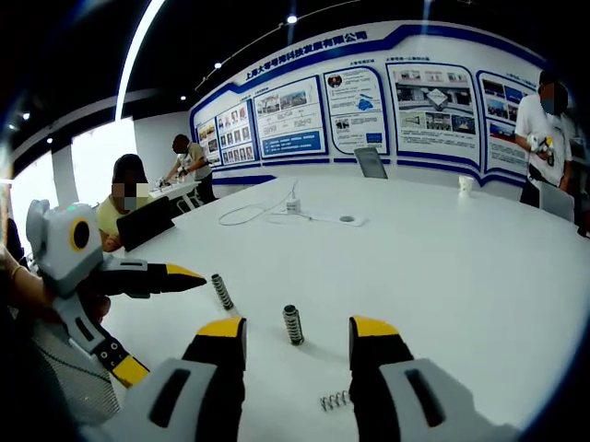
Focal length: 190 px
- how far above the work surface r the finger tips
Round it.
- 9 cm
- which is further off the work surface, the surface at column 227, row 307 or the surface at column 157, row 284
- the surface at column 157, row 284
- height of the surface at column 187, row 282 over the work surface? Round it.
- 9 cm
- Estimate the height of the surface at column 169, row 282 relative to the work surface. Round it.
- 9 cm
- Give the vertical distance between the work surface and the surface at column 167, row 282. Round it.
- 10 cm
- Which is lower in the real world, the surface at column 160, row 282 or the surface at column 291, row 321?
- the surface at column 291, row 321
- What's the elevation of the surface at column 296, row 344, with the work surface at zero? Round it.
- 0 cm
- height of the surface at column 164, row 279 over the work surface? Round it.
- 10 cm
